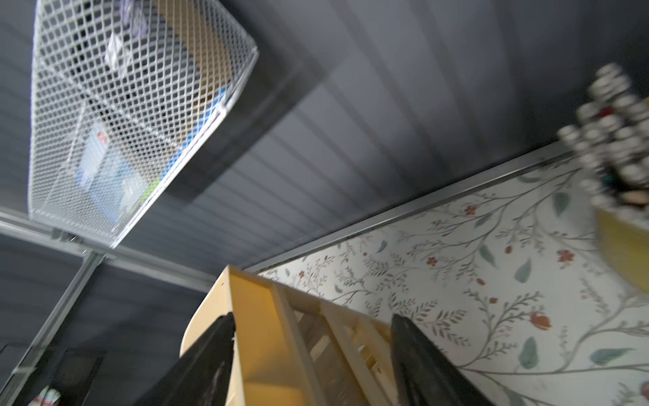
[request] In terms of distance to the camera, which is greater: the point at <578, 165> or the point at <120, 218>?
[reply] The point at <120, 218>
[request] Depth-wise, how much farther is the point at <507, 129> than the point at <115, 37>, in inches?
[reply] 7 in
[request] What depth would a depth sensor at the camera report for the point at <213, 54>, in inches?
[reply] 8 in
